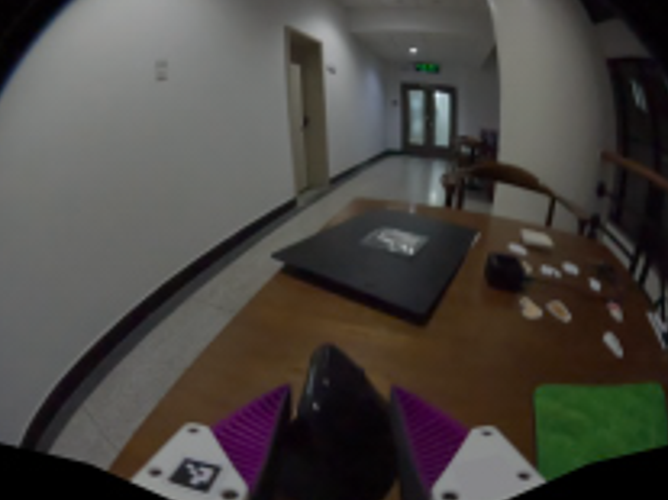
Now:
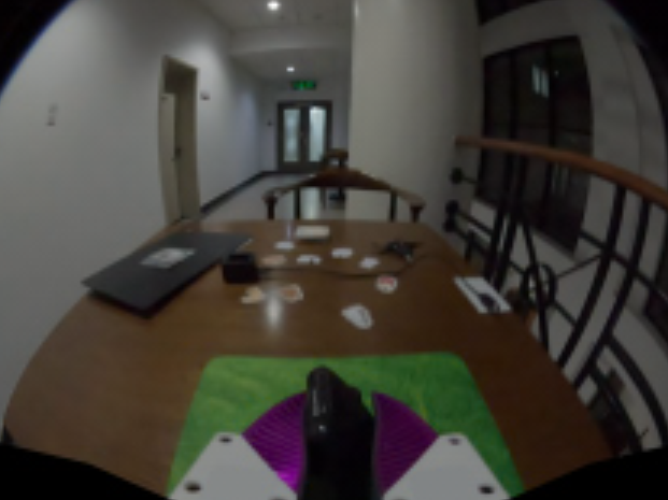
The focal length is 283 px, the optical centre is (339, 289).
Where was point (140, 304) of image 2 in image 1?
[413, 307]
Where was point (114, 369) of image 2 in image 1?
hidden
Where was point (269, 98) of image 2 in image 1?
[393, 77]
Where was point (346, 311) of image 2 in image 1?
[605, 337]
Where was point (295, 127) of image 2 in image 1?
[420, 109]
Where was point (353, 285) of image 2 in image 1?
[595, 308]
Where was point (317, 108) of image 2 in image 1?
[441, 92]
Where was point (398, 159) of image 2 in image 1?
[552, 162]
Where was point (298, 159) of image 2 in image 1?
[424, 142]
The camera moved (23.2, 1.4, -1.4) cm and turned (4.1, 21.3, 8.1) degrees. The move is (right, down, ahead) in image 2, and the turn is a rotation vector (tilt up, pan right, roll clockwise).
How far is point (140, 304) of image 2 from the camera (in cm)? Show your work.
In image 1: (413, 307)
Lens distortion: too large to triangulate
Depth ~ 30.6 cm
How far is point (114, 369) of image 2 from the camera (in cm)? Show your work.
In image 1: hidden, so can't triangulate
Depth ~ 21.9 cm
